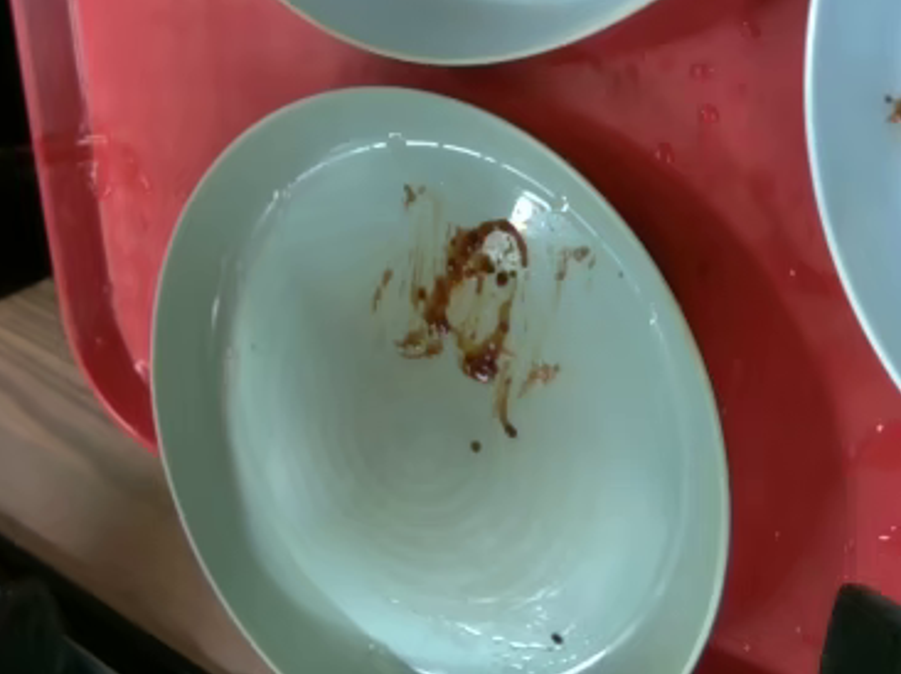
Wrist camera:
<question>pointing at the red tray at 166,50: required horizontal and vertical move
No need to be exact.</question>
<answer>90 mm to the left, 46 mm up</answer>
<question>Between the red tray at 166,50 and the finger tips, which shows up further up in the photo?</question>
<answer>the red tray at 166,50</answer>
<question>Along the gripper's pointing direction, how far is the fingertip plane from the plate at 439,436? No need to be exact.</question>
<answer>115 mm</answer>
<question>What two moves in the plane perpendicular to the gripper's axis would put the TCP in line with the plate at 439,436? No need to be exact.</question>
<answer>1 mm to the left, 47 mm down</answer>
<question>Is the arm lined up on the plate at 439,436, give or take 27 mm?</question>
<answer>no</answer>
